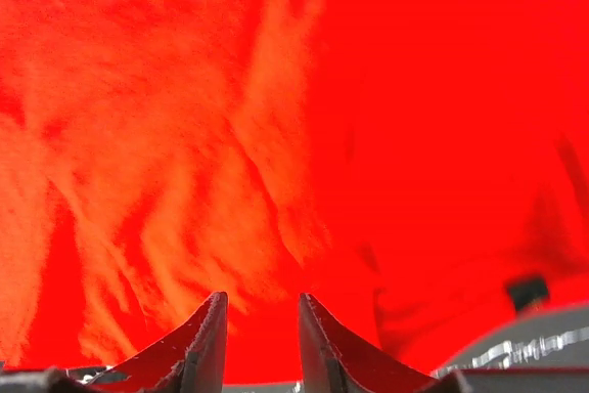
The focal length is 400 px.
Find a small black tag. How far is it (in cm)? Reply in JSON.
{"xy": [526, 292], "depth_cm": 19.9}
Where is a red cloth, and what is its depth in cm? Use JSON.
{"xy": [378, 158], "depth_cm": 18.4}
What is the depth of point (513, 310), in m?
0.20
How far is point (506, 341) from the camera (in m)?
0.22
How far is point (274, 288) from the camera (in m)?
0.22
